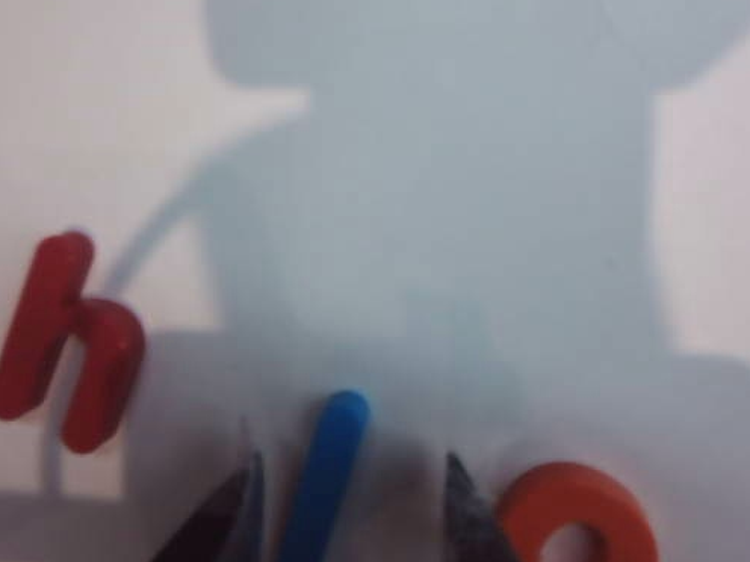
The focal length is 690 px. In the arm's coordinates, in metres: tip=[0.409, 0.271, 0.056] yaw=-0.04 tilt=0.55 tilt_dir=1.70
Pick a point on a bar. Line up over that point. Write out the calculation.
Bar: at (324, 478)
Going straight down, the gripper lands at: (363, 446)
Error right in the picture ≈ -0.006 m
Error up in the picture ≈ -0.005 m
Picture right, in the arm's axes = (cos(yaw), sin(yaw)) = (cos(-0.04), sin(-0.04)) = (0.999, -0.040)
Picture up, in the arm's axes = (-sin(yaw), cos(yaw)) = (0.040, 0.999)
Move = error right × picture right + error up × picture up = -0.006 × (0.999, -0.040) + (-0.005) × (0.040, 0.999) = (-0.006, -0.005) m
Target = tip + move = (0.409, 0.271) + (-0.006, -0.005) = (0.403, 0.266) m
Length of the move = √((-0.006)² + (-0.005)²) = 0.008 m
Lined up before the move (within 0.02 m)? 0.008 < 0.02, so yes
